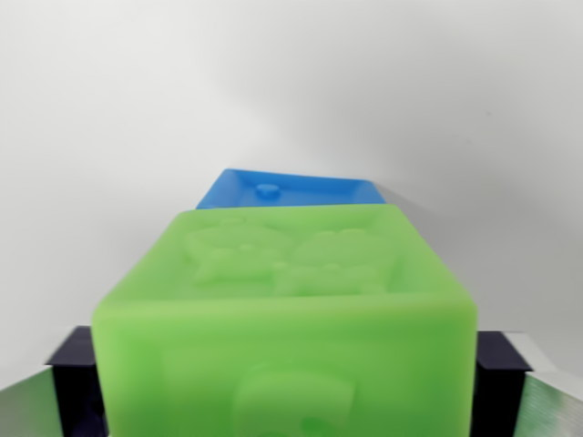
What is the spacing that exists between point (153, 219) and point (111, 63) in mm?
54

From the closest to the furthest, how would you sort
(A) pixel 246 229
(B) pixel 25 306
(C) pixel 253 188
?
1. (A) pixel 246 229
2. (C) pixel 253 188
3. (B) pixel 25 306

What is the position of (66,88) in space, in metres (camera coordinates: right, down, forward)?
(-0.077, -0.044, 0.154)

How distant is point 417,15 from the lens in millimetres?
148

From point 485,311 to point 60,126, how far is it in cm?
16.7

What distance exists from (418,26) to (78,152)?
0.397 feet

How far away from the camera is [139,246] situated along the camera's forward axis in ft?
0.556

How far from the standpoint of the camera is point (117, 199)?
0.165 meters

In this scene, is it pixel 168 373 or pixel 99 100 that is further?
pixel 99 100

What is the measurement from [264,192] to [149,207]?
50 millimetres

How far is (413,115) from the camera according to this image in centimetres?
15.6

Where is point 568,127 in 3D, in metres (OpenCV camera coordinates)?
(0.091, -0.031, 0.157)

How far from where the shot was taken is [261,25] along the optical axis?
0.488 feet

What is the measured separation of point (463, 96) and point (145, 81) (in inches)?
4.16

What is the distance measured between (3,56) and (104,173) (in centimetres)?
4.8

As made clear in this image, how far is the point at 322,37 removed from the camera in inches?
5.89

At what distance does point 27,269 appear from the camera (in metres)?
0.172

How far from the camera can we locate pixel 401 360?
0.071 metres

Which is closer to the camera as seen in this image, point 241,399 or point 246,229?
point 241,399

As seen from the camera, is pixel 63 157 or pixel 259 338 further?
pixel 63 157

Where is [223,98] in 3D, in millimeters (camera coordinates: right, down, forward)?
(-25, -41, 155)

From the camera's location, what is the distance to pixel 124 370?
7.0 centimetres

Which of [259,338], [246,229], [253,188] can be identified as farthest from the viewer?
[253,188]
